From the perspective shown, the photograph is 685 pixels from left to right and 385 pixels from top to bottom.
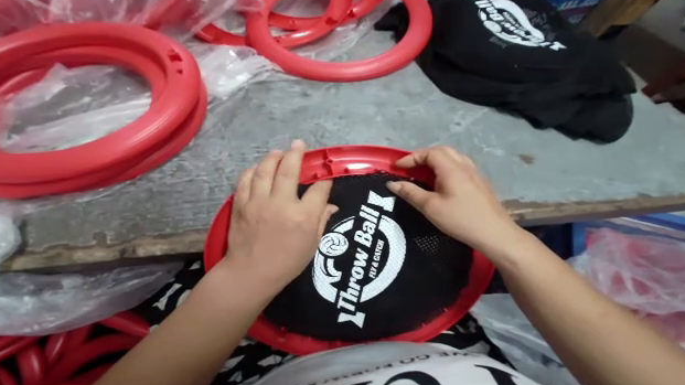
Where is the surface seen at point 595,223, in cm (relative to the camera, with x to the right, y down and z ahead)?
(52.2, 7.9, 77.0)

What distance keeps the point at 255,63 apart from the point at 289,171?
0.287 meters

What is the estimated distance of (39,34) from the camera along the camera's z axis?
0.375 metres

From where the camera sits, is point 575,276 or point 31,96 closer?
point 575,276

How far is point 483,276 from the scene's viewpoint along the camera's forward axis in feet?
1.309

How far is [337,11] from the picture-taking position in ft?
1.728

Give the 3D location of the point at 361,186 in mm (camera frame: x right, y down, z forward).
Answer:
(18, -9, 351)

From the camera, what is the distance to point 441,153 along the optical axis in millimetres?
323

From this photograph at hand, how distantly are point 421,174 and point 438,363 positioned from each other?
0.207m

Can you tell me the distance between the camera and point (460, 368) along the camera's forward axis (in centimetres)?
23.9

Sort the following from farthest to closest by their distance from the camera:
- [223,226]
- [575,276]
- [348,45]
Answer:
[348,45]
[223,226]
[575,276]

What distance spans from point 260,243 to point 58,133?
1.115ft

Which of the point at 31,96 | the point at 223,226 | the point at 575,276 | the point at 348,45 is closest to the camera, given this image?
the point at 575,276

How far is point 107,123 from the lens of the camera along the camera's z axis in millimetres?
410

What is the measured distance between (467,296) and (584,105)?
35.4 cm

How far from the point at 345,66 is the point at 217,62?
18.8cm

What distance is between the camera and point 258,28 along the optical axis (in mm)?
494

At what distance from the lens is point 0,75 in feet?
1.236

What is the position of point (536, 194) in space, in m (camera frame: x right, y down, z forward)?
(0.225, 0.000, 0.423)

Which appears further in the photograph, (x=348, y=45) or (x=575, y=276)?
(x=348, y=45)

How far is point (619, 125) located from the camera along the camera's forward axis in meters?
0.470

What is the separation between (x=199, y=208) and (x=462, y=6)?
525 mm
